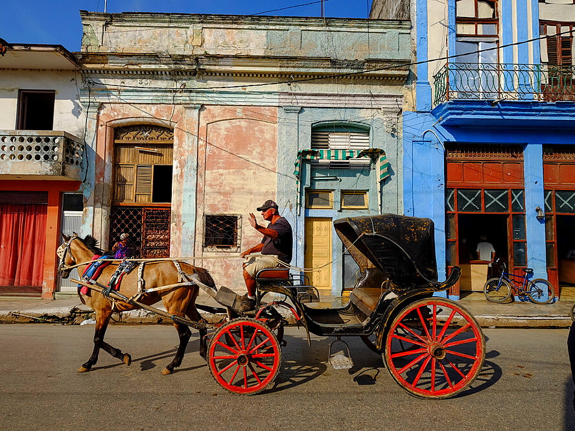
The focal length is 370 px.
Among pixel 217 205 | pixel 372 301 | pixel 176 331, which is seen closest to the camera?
pixel 372 301

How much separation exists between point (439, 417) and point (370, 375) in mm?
1093

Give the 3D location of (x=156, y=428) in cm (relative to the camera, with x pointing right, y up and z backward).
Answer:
(-112, -182, -318)

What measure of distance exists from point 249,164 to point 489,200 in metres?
6.99

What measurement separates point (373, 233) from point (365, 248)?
86 centimetres

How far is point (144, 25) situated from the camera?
1097 centimetres

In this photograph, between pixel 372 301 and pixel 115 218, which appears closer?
pixel 372 301

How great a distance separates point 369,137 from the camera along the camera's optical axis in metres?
11.1

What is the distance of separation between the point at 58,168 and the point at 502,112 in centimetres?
1198

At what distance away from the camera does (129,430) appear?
10.3 ft

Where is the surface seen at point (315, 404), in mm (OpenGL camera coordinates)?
(276, -1870, -3688)

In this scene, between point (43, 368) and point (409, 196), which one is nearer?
point (43, 368)

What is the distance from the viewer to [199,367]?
4.81 metres

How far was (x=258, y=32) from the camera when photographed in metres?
11.1

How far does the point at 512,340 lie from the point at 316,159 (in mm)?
6562

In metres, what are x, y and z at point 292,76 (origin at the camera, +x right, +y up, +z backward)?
(0.13, 4.10, -10.97)

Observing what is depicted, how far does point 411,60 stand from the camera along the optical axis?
36.5 feet

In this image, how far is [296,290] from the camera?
4340 millimetres

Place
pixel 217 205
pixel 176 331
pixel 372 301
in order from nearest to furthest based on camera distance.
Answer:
pixel 372 301 < pixel 176 331 < pixel 217 205

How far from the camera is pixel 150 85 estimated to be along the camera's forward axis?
35.6 feet

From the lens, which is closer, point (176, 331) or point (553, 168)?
point (176, 331)

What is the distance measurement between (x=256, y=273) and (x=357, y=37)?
9.31m

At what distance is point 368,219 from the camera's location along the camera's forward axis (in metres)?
4.28
